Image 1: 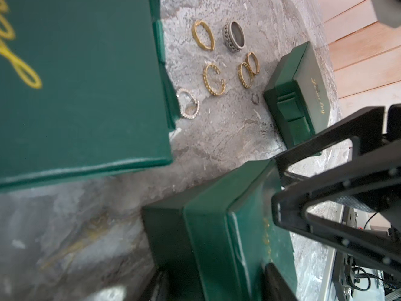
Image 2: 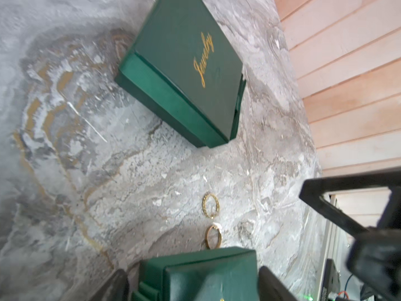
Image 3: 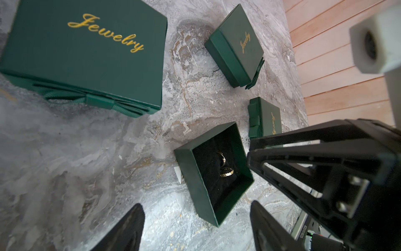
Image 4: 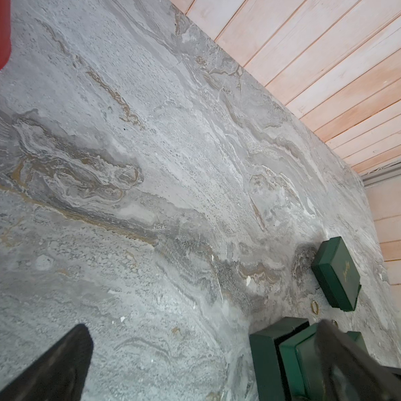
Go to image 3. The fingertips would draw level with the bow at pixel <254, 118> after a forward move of 16.8 cm.
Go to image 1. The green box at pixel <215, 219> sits 3.8 cm from the gripper's fingertips.
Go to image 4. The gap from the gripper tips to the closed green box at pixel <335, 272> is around 33.9 cm.
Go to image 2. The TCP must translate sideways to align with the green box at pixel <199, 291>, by 0.3 cm right.
